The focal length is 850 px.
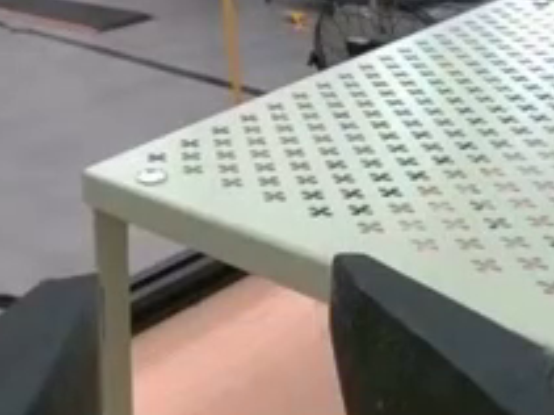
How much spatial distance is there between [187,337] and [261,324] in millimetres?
38

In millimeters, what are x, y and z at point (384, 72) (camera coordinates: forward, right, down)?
(353, 42, -55)

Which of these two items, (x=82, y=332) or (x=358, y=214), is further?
(x=358, y=214)

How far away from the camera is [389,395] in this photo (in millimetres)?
92

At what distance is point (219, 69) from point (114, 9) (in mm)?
1015

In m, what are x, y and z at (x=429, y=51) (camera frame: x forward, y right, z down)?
(0.380, 0.064, -0.068)

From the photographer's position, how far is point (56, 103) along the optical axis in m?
2.785

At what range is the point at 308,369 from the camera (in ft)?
1.345

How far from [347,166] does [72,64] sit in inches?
120.40

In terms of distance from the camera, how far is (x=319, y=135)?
0.944ft

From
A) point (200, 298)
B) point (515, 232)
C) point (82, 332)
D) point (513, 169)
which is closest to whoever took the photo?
point (82, 332)

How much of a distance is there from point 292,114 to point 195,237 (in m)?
0.085

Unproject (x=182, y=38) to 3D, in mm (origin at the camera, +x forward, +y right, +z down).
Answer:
(3455, -396, -698)

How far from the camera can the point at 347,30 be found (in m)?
2.470

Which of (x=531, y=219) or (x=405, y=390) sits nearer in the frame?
(x=405, y=390)

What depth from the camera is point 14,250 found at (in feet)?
6.337

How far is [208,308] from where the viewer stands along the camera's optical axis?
17.81 inches

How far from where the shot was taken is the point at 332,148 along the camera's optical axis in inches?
10.95

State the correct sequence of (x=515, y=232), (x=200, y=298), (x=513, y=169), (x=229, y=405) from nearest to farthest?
(x=515, y=232)
(x=513, y=169)
(x=229, y=405)
(x=200, y=298)

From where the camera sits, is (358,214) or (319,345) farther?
(319,345)

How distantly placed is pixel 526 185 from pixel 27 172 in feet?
7.214

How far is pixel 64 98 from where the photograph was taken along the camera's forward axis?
283.6 centimetres

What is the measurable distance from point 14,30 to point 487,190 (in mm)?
3680
